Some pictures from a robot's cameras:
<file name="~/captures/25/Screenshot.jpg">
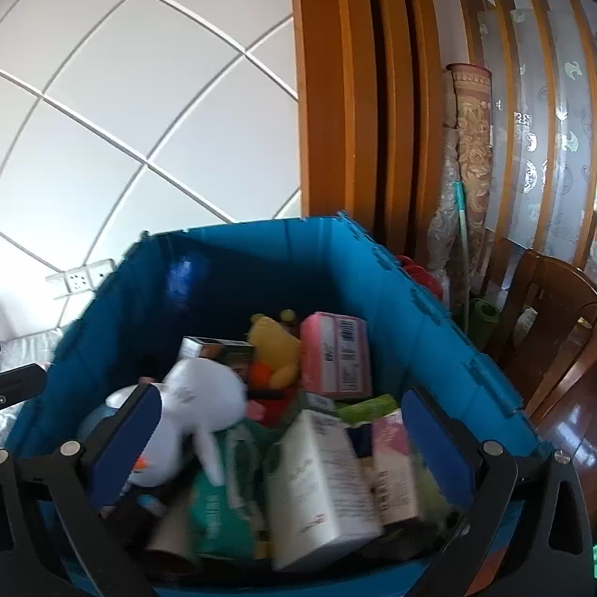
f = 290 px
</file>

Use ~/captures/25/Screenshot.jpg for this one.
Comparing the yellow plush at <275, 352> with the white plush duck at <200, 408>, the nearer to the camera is the white plush duck.
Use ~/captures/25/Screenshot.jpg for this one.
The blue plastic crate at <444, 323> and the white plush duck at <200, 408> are 22.6 cm apart.
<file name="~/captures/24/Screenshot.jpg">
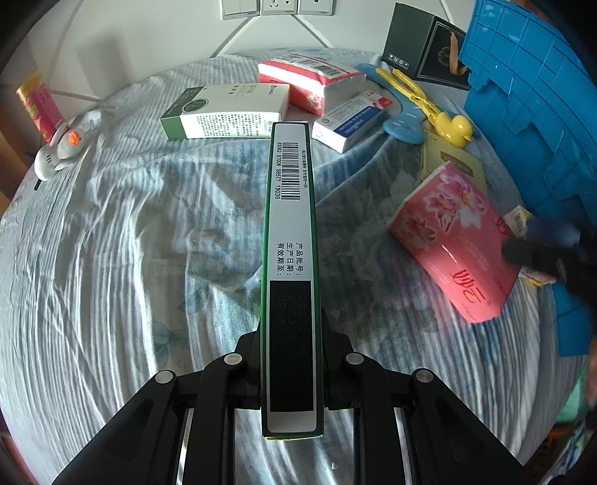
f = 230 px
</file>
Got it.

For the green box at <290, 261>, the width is 1.8 cm.
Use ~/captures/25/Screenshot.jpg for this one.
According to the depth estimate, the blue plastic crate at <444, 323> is 24.4 cm from the camera.
